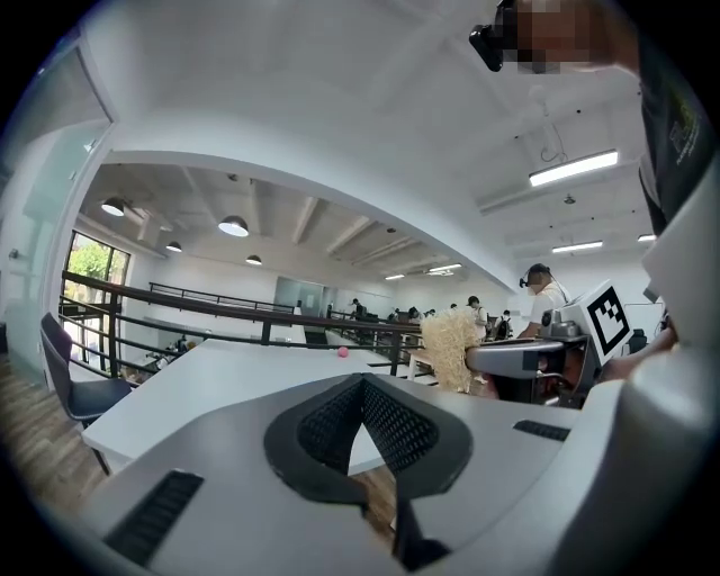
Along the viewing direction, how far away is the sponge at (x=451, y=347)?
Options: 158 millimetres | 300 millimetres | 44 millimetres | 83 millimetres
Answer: 158 millimetres
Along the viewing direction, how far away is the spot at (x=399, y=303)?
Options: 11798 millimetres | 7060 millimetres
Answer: 7060 millimetres
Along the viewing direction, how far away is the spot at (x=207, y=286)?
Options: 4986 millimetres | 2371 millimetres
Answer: 4986 millimetres
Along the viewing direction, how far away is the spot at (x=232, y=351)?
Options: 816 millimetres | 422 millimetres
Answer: 816 millimetres
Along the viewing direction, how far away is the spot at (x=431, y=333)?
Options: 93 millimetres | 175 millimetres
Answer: 175 millimetres
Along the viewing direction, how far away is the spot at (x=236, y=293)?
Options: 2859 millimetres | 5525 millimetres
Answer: 5525 millimetres
